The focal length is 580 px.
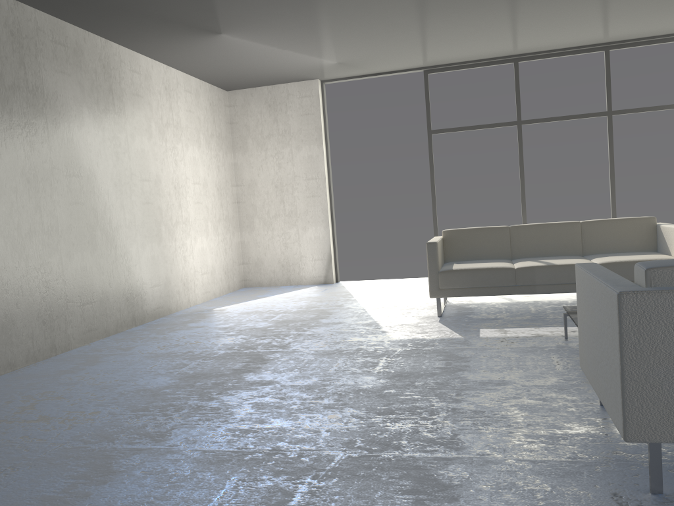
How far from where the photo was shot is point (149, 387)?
3195 millimetres

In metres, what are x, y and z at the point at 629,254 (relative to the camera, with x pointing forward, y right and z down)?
(4.52, 2.26, 0.01)

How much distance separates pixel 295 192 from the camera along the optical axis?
7.26 meters

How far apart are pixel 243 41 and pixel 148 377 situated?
3316mm

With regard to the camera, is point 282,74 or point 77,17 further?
point 282,74

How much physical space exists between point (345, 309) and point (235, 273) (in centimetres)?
244

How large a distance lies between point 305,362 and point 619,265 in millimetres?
2416

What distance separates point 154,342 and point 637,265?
11.7 feet

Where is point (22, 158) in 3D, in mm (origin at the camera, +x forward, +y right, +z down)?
(4006, -2162, -648)

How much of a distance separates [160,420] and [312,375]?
34.0 inches

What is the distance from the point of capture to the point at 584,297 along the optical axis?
7.30 ft

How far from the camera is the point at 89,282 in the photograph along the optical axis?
461 cm

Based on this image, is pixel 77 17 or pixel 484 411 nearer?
pixel 484 411

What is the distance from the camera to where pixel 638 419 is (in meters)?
1.66

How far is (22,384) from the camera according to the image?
137 inches

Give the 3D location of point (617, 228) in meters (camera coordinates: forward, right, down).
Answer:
(4.76, 2.29, -0.20)

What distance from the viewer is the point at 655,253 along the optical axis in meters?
4.51

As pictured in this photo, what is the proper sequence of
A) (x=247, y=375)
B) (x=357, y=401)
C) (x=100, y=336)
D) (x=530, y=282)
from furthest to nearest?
(x=100, y=336) > (x=530, y=282) > (x=247, y=375) > (x=357, y=401)

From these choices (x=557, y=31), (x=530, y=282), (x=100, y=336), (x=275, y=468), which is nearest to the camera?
(x=275, y=468)

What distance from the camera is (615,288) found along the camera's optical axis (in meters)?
1.71

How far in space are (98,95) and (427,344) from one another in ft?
11.1

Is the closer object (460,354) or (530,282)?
(460,354)

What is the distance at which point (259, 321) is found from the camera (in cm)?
500
